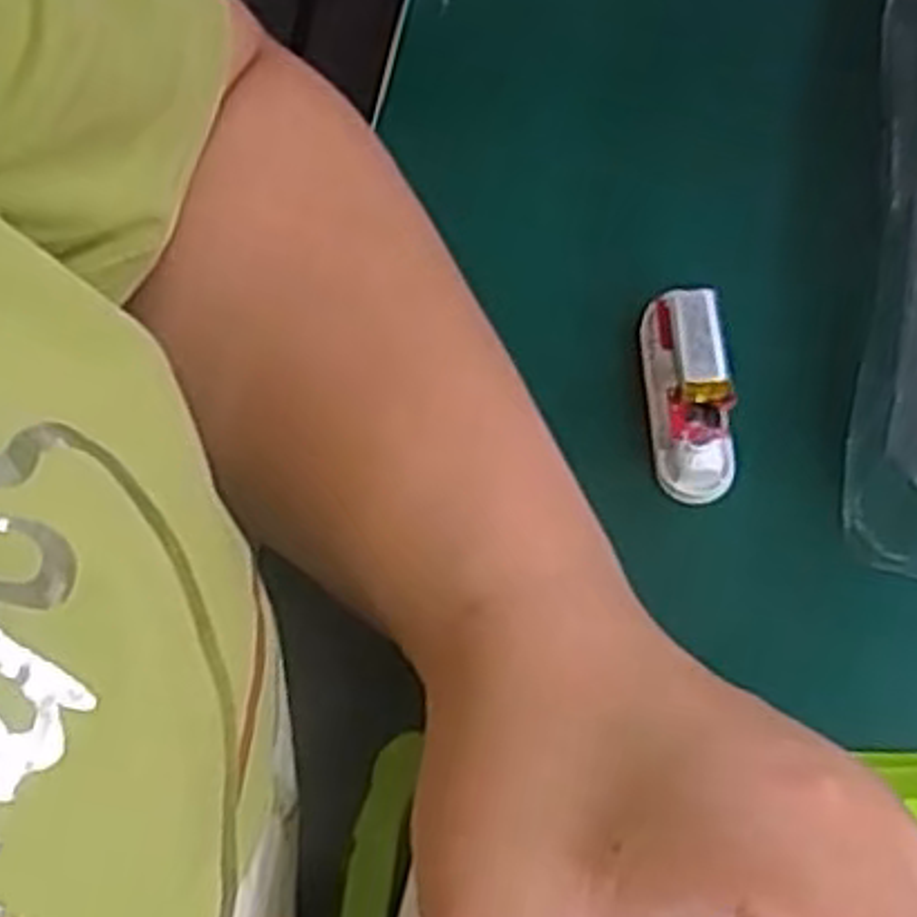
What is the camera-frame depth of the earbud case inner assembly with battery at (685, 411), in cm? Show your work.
Edge pixels: (676, 289), (702, 507)
Real size parallel to the image plane ≈ 6.0 cm
Size in the image = √((702 − 676)² + (507 − 289)²) = 220 px
Focal length ≈ 1290 px
Depth = focal length × real size / size in the image = 1290 × 6.0 / 220 = 35.2 cm
